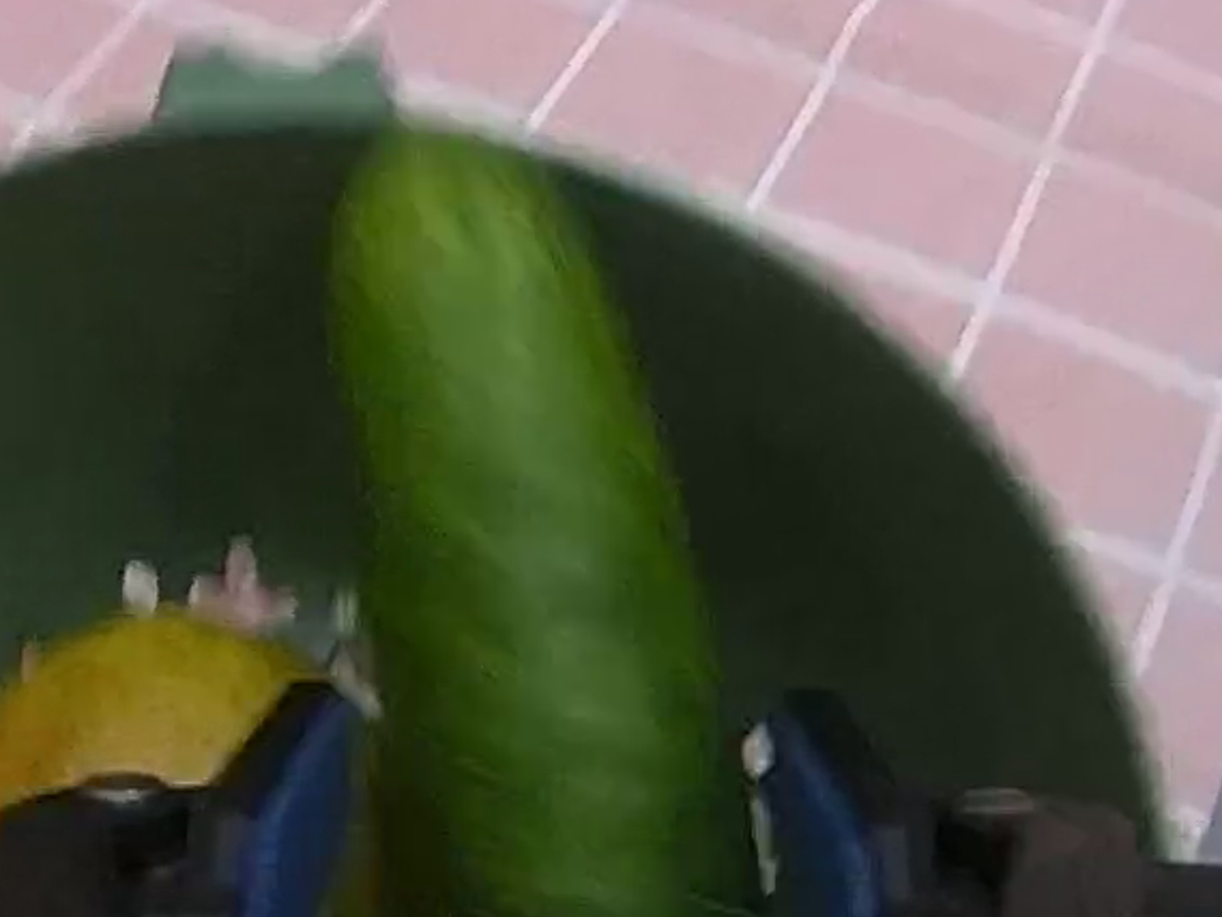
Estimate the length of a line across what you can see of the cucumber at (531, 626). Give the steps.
Actual size ≈ 3.1 cm
Opposite edges: (371, 650), (703, 602)
Apparent size = sqrt((703 - 371)^2 + (650 - 602)^2) = 335 px
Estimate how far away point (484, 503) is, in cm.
14.4
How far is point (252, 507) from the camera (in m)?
0.236
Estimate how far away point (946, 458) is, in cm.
17.2
